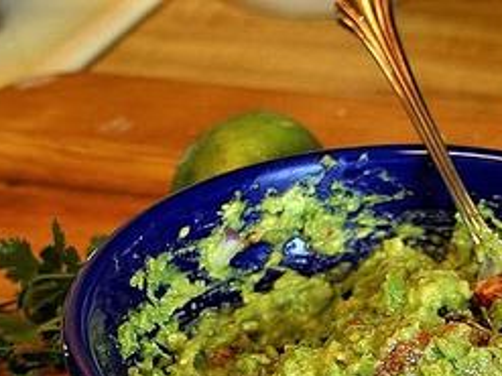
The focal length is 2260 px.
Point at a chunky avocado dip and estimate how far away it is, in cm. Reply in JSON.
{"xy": [391, 350], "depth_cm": 63.0}
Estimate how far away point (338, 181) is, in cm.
69.3
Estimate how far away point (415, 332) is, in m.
0.633
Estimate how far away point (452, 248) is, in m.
0.694
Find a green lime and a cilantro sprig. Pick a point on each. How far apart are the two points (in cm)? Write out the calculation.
Green lime: pixel (242, 145), depth: about 73.3 cm
Cilantro sprig: pixel (7, 322), depth: about 71.2 cm
Gap in the image plane: about 9.4 cm
Depth gap = 73.3 - 71.2 = 2.1 cm
Distance = sqrt(gap in the image plane^2 + depth gap^2) = sqrt(9.4^2 + 2.1^2) = 9.6 cm
